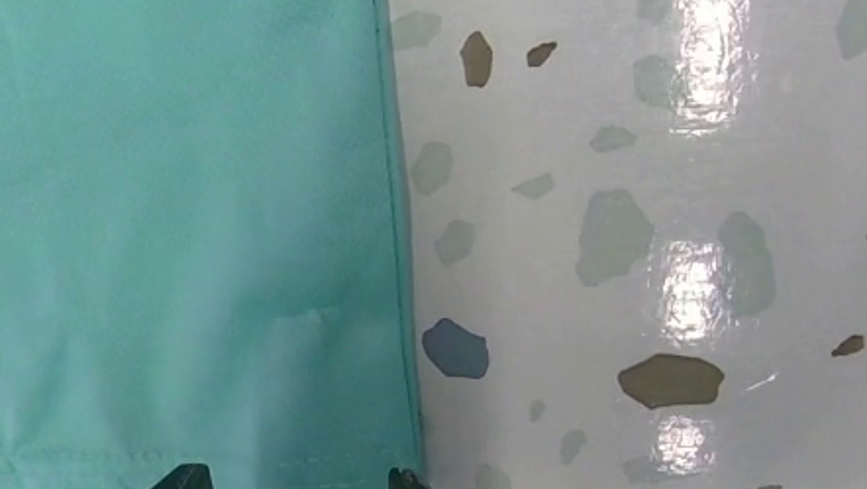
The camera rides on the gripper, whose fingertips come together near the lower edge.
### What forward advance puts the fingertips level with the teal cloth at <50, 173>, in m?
About 0.07m

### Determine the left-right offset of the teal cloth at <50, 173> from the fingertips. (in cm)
6cm left

